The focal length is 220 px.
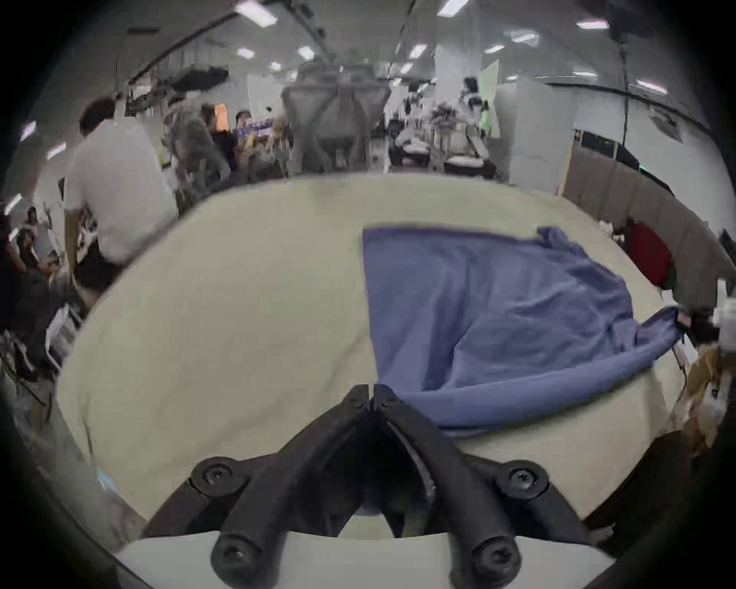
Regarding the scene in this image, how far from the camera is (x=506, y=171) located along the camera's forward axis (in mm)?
2415

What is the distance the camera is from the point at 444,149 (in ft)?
10.121

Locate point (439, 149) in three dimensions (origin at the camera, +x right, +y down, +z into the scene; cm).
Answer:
(126.1, -257.3, 317.8)

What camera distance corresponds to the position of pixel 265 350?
9.41 inches

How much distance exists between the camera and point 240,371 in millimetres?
217

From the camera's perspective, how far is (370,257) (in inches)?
14.58

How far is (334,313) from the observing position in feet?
0.927

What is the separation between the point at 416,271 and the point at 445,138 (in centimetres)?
391.2

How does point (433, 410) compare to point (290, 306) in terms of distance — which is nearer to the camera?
point (433, 410)

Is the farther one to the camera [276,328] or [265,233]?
[265,233]

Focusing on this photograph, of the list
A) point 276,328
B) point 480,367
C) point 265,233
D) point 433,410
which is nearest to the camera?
point 433,410

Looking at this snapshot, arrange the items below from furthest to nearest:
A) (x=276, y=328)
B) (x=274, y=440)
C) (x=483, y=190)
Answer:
1. (x=483, y=190)
2. (x=276, y=328)
3. (x=274, y=440)

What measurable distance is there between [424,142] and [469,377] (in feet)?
13.673

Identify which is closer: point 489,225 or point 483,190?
point 489,225

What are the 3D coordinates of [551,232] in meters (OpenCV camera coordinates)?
(0.453, -0.156, 0.404)

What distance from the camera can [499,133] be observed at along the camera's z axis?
232.4 centimetres

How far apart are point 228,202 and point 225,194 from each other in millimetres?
185

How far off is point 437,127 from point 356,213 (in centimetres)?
364.8

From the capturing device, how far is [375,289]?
311mm

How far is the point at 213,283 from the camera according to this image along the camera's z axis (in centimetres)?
34.2

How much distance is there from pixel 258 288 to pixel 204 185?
1.402 meters

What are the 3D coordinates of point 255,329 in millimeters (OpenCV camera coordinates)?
(-149, 46, 262)

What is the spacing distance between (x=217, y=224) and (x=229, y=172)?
0.920 meters
